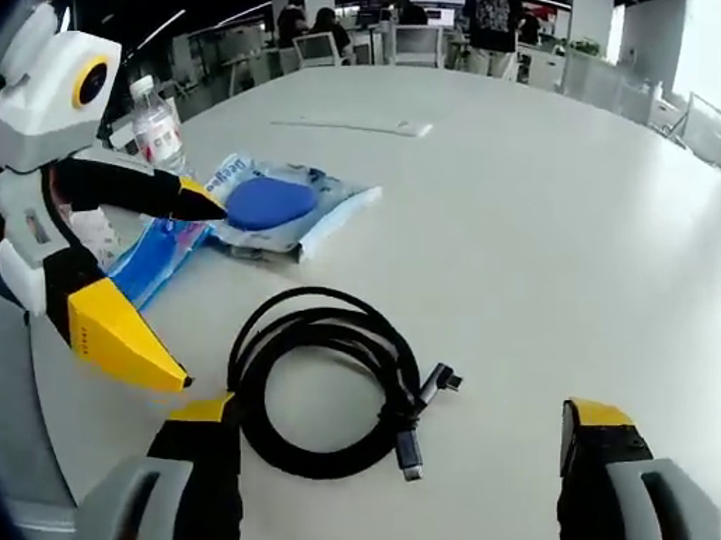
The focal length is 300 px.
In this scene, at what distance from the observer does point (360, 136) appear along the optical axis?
15.19 inches

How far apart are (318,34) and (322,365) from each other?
3.11 meters

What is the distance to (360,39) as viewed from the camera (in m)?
2.77

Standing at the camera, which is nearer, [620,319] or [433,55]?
[620,319]

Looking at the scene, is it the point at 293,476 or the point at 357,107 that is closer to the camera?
the point at 293,476

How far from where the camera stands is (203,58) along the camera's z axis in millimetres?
3472

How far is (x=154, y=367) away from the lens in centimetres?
7.2

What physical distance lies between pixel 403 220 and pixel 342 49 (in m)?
3.08

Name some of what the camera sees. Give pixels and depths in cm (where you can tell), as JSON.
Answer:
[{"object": "bench", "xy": [553, 209], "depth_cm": 24.2}, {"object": "blue packet", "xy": [273, 203], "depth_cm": 26.9}, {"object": "coiled cable", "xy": [329, 381]}]

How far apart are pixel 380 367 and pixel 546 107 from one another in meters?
0.67

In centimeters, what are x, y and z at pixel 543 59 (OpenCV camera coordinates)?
(158.8, -195.0, 177.8)

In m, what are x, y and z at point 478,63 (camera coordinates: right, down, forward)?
(0.954, -1.800, 1.943)

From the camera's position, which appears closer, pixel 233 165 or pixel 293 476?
pixel 293 476

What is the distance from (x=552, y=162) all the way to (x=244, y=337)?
1.285ft

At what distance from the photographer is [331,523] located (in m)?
0.11

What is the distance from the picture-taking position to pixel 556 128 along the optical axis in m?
0.40

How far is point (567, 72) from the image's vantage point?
4.179 ft

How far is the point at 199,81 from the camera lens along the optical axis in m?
3.74
